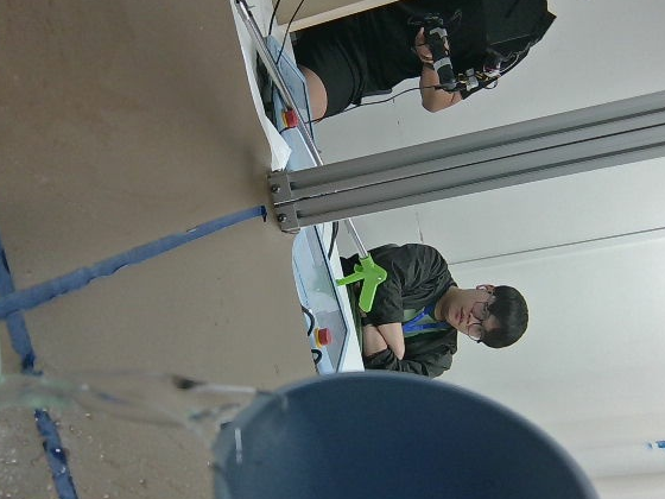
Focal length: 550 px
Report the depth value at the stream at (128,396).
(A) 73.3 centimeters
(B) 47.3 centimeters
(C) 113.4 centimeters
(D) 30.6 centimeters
D
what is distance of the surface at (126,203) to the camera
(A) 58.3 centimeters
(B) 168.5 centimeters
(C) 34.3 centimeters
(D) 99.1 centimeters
C
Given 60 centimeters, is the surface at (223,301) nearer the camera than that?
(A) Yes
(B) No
A
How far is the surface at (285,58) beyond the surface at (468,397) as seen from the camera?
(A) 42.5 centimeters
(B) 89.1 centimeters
B
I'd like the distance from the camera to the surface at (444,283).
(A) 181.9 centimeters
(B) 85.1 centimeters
A
